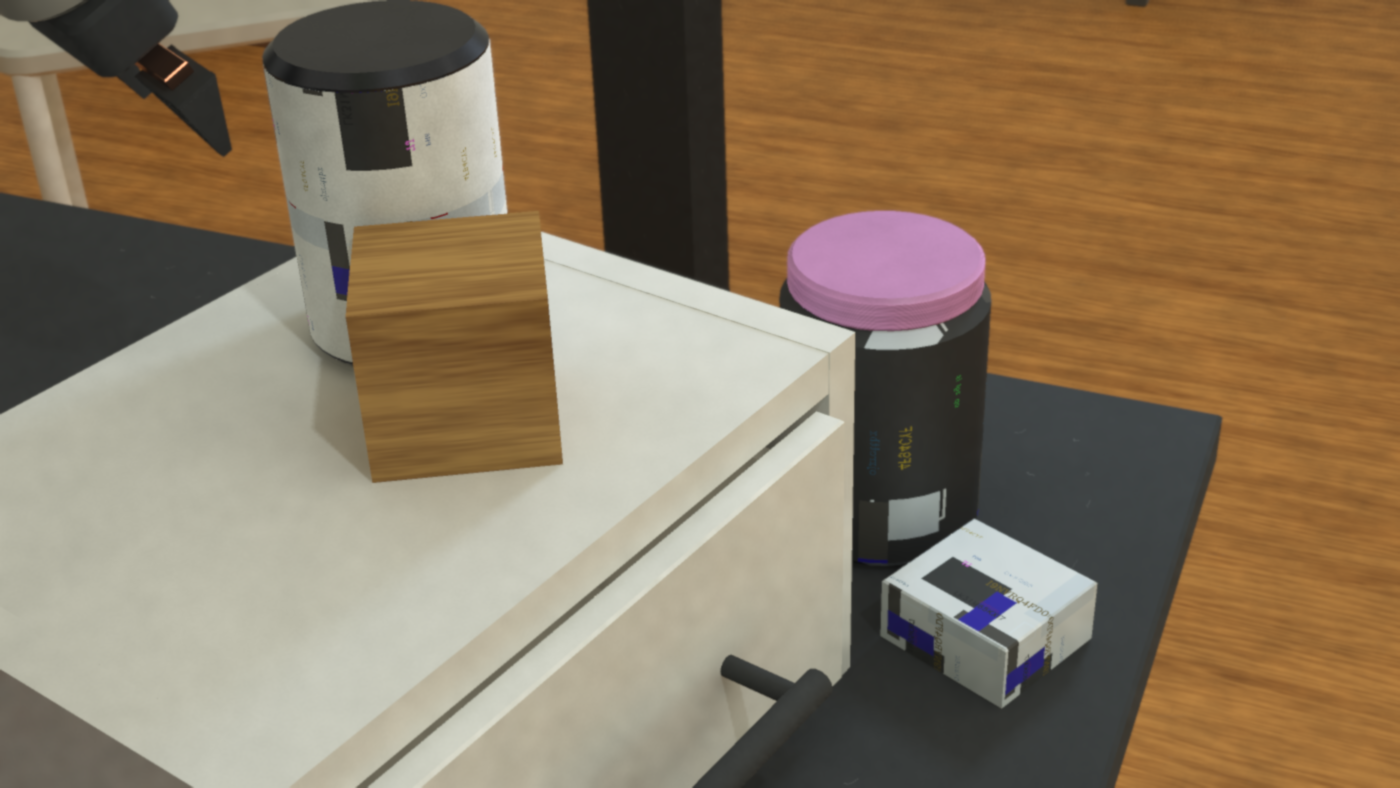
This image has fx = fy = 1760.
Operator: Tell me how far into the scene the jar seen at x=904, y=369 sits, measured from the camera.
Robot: 69.9 cm
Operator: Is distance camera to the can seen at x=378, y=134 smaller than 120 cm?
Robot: Yes
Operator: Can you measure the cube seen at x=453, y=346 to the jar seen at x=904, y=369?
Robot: 22.9 cm
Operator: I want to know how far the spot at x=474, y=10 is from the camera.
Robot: 319.5 cm
